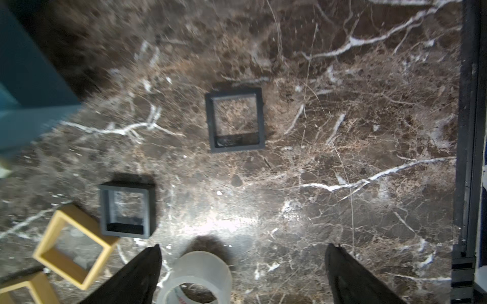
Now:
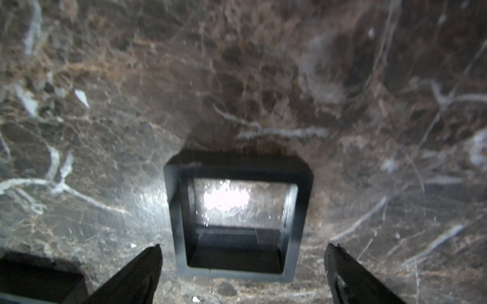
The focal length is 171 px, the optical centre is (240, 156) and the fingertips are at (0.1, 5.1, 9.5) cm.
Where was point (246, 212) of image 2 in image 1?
[240, 125]
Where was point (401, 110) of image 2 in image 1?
[294, 64]
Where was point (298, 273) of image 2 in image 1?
[273, 160]
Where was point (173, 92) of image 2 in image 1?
[205, 71]
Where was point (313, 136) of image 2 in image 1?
[263, 81]
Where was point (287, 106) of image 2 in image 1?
[249, 70]
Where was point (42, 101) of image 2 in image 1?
[153, 84]
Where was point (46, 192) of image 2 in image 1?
[145, 130]
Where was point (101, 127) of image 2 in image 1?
[175, 91]
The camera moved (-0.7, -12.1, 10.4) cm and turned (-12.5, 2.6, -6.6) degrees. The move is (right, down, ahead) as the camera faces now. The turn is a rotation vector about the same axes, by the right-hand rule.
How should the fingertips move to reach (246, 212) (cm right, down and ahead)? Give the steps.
Match in image 1: (240, 125)
Lens distortion: small
With the camera's turn undone = (240, 125) rotated by (12.5, -2.6, 6.6) degrees = (238, 84)
Disparity in y = 84 - 212 = -128 px
Pixels from centre = 84 - 156 = -72 px
Depth = (focal length * move down - pixels from centre * move ahead) / disparity = (171 * (-12.1) - (-72) * 10.4) / (-128) = (-2069.1 - (-748.8)) / (-128) = -1320.3 / (-128) = 10.3 cm
Right of the camera ~ 0.3 cm
Down from the camera ~ 3.2 cm
From the fingertips = (right, down, depth) - fingertips = (0.3, 3.2, 10.3) - (0.1, 5.1, 9.5) = (0.2, -1.9, 0.8) cm
If I closed now, would that point be between the fingertips? no
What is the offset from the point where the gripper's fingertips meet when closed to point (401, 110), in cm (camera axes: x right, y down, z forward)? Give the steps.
Match in image 1: (294, 64)
Lens distortion: small
With the camera's turn undone = (294, 64) rotated by (12.5, -2.6, 6.6) degrees = (307, 19)
Disparity in x = 307 - 401 = -94 px
Pixels from centre = 307 - 240 = 67 px
Depth = (focal length * move right - pixels from centre * move ahead) / disparity = (171 * (-0.7) - 67 * 10.4) / (-94) = (-119.7 - 696.8) / (-94) = -816.5 / (-94) = 8.7 cm
Right of the camera = (x - centre x) * depth / focal length = (401 - 240) * 8.7 / 171 = 8.2 cm
Down from the camera = (y - centre y) * depth / focal length = (110 - 156) * 8.7 / 171 = -2.3 cm
From the fingertips = (right, down, depth) - fingertips = (8.2, -2.3, 8.7) - (0.1, 5.1, 9.5) = (8.1, -7.4, -0.8) cm
If I closed now, would that point be between the fingertips? no
